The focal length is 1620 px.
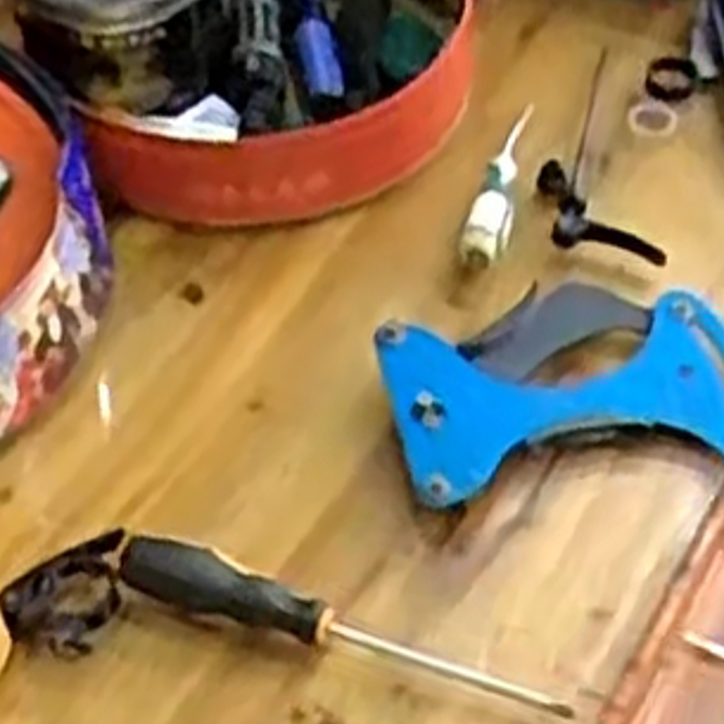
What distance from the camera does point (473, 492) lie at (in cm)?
80.7

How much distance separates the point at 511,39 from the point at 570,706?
0.50m

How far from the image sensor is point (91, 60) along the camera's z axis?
1.00 m

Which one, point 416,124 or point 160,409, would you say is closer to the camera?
point 160,409

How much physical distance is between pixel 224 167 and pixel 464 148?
0.16 metres

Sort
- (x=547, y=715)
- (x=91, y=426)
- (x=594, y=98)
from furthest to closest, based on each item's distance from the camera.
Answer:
(x=594, y=98) > (x=91, y=426) > (x=547, y=715)

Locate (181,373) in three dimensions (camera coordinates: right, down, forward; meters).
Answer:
(-0.099, 0.007, 0.901)

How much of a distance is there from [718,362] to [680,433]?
6.4cm

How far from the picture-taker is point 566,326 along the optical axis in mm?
904

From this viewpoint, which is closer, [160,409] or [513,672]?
[513,672]

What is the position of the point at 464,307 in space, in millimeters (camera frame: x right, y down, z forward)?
(60, -32, 950)

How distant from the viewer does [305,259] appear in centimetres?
96.1

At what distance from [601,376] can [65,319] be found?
0.28m

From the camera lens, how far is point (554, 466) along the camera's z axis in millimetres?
824

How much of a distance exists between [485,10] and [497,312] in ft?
0.74

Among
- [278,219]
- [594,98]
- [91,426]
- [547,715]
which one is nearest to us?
[547,715]

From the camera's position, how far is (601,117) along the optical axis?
1.08 meters

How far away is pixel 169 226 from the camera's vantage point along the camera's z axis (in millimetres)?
944

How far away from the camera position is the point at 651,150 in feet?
3.16

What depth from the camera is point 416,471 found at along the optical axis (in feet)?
2.70

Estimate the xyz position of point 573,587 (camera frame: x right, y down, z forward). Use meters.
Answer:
(0.103, 0.110, 0.789)

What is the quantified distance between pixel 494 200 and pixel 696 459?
0.20 metres

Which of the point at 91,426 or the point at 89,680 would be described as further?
the point at 91,426
